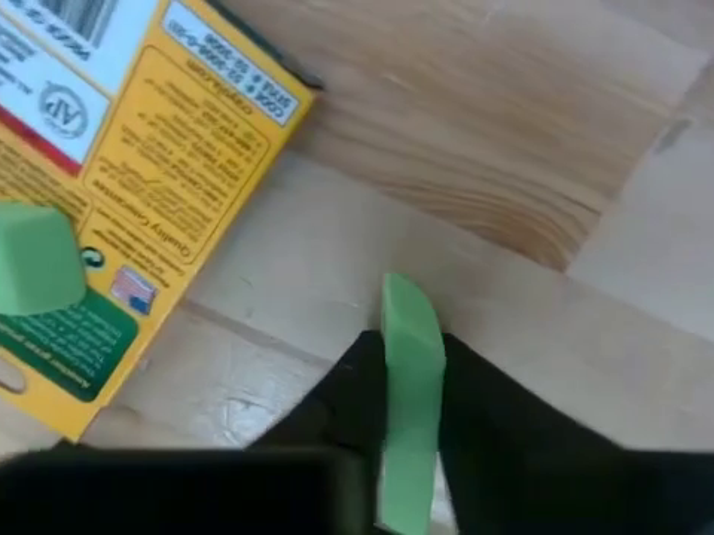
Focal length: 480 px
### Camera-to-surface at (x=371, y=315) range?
4.2 inches

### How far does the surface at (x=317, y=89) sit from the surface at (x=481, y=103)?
1.2 inches

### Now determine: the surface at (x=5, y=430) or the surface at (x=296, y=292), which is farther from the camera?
the surface at (x=5, y=430)

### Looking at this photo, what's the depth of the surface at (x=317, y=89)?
3.5 inches

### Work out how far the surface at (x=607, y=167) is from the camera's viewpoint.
3.4 inches

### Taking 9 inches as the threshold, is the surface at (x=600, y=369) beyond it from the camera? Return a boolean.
false

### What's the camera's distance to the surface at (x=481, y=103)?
3.3 inches

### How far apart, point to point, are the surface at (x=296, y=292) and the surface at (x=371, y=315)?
0.7 inches

